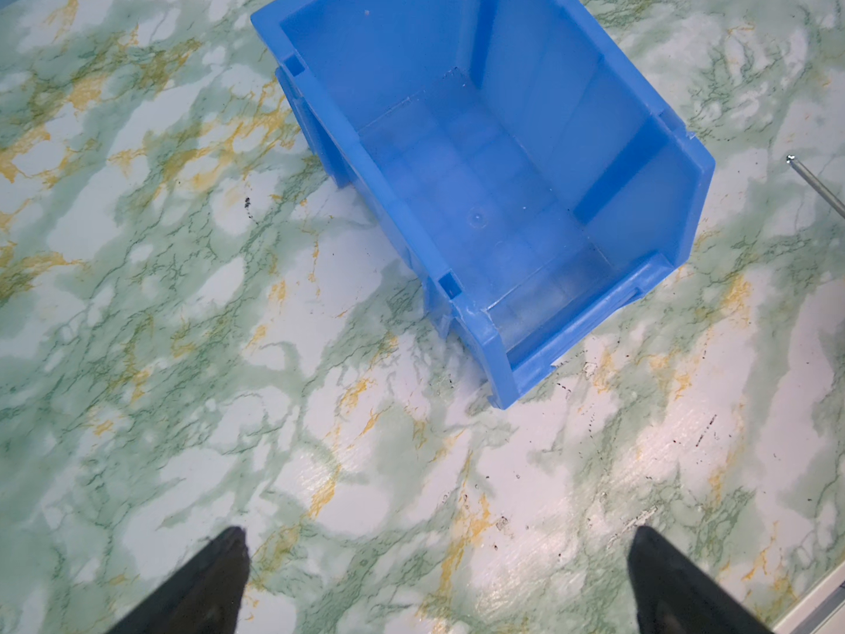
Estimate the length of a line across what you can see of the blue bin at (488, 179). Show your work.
True span ≈ 15.4 cm
Edge pixels: (375, 215), (606, 33)
Span in pixels = √((606 - 375)² + (215 - 33)²) = 294 px
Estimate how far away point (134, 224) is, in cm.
29.9
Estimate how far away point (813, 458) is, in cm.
29.7
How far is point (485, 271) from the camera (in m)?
0.302
